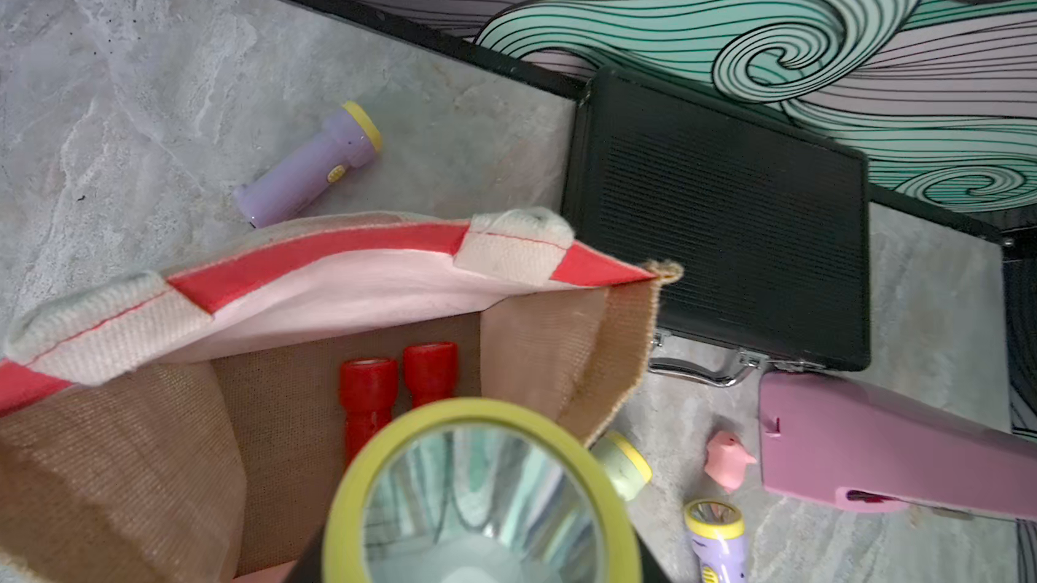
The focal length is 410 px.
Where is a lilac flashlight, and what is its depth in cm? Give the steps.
Position in the image: (343, 147)
Opposite edges: (248, 218), (371, 121)
Size in pixels = √((371 − 248)² + (218 − 121)²) = 157 px
Real size ≈ 12.0 cm
Distance from the camera = focal length × real size / size in pixels = 410 × 12.0 / 157 = 31.3 cm
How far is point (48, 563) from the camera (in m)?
0.109
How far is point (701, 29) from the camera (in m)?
0.378
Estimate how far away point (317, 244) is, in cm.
13.7
